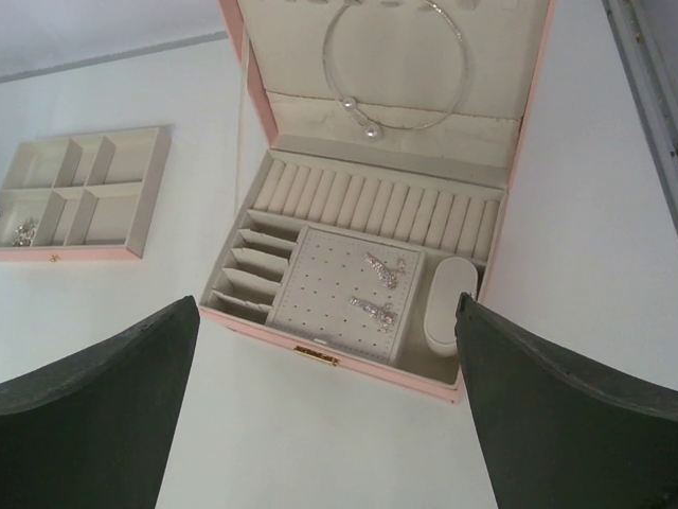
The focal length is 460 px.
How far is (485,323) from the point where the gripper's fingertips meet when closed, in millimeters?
51

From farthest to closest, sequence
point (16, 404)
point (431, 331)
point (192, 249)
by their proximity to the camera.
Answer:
1. point (192, 249)
2. point (431, 331)
3. point (16, 404)

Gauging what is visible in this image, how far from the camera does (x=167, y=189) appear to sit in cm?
55.8

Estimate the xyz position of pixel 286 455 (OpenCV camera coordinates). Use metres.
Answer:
(-0.048, 0.181, 0.411)

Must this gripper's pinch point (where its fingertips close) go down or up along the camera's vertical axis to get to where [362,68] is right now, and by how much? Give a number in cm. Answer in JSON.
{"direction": "up", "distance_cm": 16.2}

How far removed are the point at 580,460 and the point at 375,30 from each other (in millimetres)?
314

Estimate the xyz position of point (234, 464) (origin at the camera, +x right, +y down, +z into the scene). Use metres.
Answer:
(-0.096, 0.194, 0.417)

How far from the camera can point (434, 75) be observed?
33.8cm

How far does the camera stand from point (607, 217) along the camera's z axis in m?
0.429

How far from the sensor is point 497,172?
0.373 m

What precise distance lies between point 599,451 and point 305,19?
1.121 feet

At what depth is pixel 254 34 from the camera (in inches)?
14.34

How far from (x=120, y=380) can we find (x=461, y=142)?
0.333 meters

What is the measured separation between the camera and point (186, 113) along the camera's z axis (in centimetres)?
60.0

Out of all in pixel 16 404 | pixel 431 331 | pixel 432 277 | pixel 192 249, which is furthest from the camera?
pixel 192 249

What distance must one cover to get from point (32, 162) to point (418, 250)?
570 mm

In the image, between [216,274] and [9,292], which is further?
[9,292]

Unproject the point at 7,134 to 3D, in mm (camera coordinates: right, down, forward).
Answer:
(-495, -180, 666)

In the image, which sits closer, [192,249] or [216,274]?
[216,274]

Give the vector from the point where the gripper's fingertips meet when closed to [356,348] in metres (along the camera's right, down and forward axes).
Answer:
(0.018, 0.056, 0.207)

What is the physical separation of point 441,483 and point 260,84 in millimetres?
374

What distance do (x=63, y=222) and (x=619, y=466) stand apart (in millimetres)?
647

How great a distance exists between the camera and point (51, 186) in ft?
1.975

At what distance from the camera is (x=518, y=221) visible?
447mm

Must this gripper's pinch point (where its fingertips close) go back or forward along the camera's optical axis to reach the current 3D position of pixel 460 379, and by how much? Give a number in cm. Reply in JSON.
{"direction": "forward", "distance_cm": 17.9}

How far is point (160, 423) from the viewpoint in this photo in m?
0.116

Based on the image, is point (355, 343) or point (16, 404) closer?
point (16, 404)
